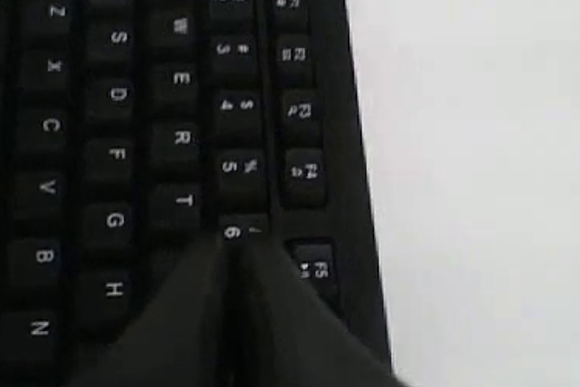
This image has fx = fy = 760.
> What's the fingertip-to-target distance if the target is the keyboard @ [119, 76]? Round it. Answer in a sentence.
The gap is 12 cm.
